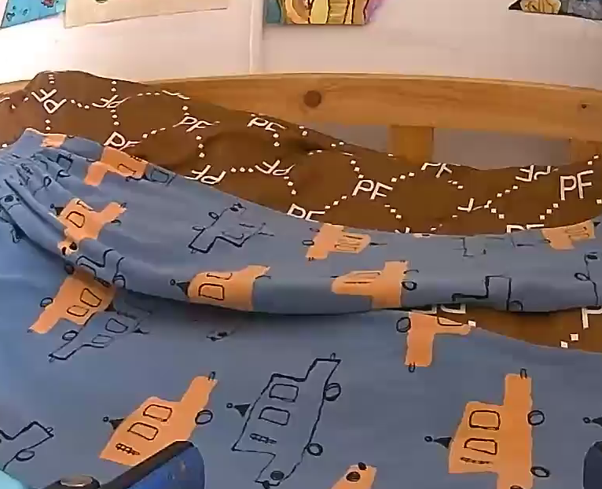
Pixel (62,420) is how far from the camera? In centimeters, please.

It's 28.4 centimeters away.

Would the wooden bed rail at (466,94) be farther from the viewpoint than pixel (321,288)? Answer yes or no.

Yes

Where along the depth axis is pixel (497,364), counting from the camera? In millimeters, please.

293 millimeters, roughly.

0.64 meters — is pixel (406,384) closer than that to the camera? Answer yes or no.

Yes

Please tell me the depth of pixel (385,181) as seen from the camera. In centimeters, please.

Roughly 56.6 centimeters from the viewpoint.

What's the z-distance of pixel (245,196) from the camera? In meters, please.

It's about 0.542 meters away.

